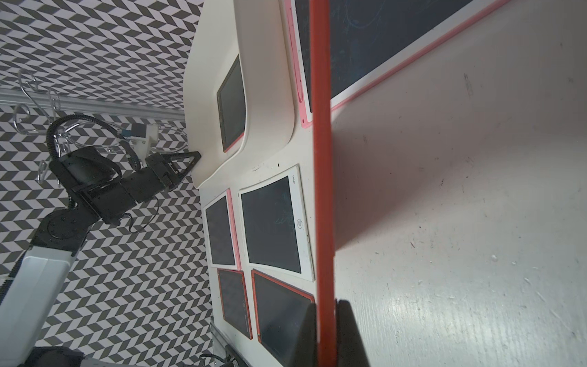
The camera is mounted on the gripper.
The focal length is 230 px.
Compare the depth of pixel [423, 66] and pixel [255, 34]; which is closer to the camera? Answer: pixel [423, 66]
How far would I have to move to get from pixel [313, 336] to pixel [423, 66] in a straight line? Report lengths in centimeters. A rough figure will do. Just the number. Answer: 20
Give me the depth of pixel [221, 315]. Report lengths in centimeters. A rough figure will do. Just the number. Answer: 62
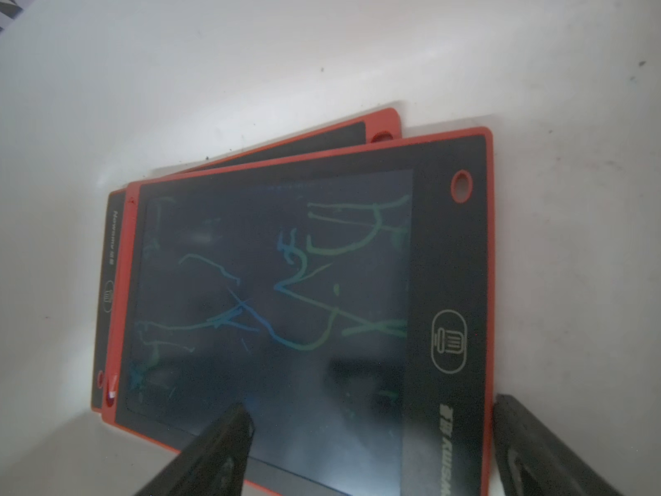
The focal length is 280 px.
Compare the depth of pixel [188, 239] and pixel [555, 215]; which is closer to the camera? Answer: pixel [555, 215]
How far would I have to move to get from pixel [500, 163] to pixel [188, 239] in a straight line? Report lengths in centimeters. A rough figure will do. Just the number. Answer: 15
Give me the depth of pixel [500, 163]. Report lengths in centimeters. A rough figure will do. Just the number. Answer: 10
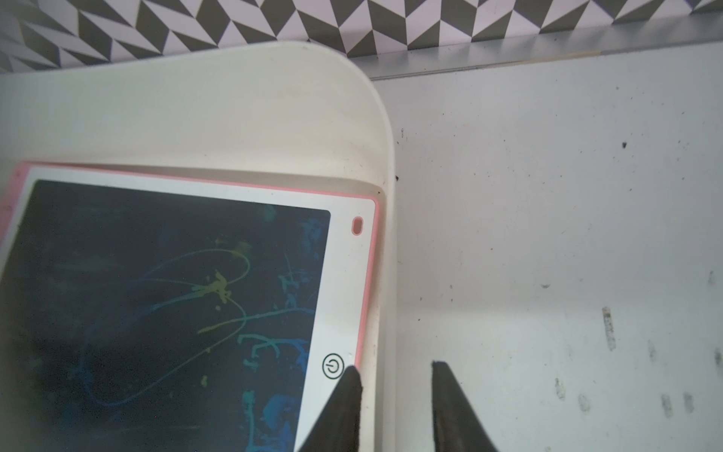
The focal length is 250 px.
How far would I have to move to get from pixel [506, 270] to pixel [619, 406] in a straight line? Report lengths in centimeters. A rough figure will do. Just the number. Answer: 9
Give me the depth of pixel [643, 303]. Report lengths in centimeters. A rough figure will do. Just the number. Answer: 15
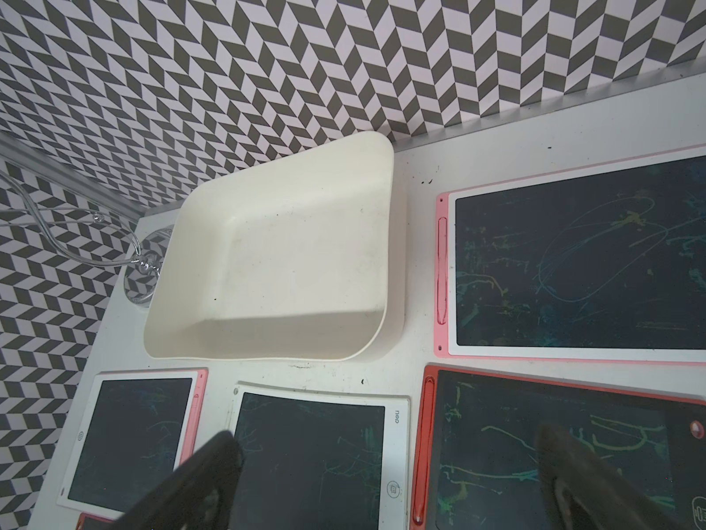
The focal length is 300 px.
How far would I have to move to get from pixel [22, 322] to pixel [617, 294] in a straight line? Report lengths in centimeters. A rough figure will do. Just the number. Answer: 91
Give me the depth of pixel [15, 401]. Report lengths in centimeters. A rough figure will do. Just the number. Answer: 54
